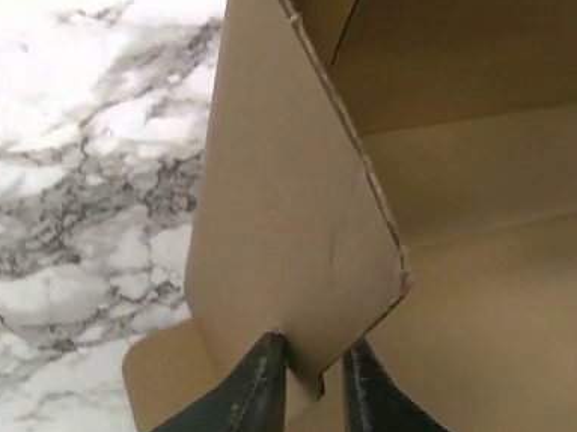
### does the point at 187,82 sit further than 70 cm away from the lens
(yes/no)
no

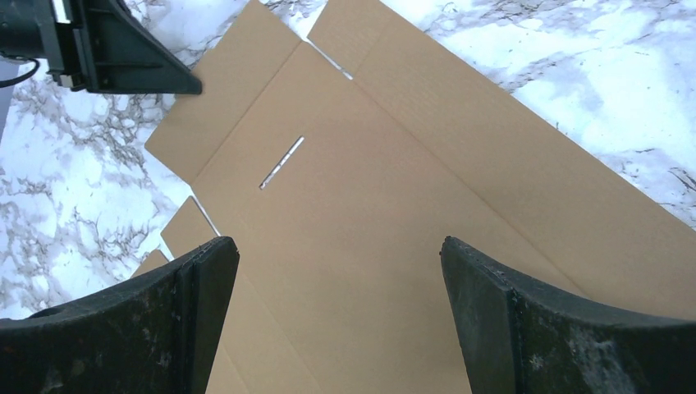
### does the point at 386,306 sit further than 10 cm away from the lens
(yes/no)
yes

